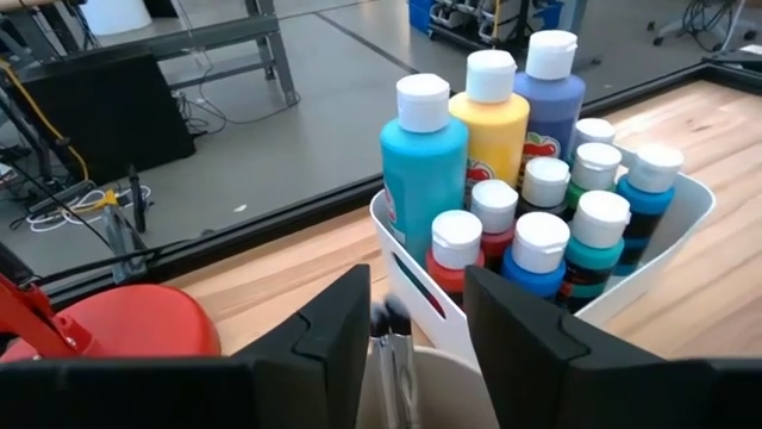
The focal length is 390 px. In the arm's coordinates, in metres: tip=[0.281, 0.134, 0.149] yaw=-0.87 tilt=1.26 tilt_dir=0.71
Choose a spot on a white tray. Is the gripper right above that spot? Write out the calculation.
White tray: pixel (445, 328)
Where the gripper would land: (416, 354)
Error right in the image: about 0.023 m
Error up in the image: about 0.061 m
Image right, in the arm's axes = (cos(yaw), sin(yaw)) = (cos(-0.87), sin(-0.87)) = (0.645, -0.764)
Image up, in the arm's axes = (-sin(yaw), cos(yaw)) = (0.764, 0.645)
Move = error right * image right + error up * image up = 0.023 * (0.645, -0.764) + 0.061 * (0.764, 0.645) = (0.061, 0.022) m
Target = tip + move = (0.281, 0.134) + (0.061, 0.022) = (0.342, 0.156) m
Length of the move = sqrt(0.061^2 + 0.022^2) = 0.065 m
Lined up (within 0.02 m)? 0.065 >= 0.02, so no
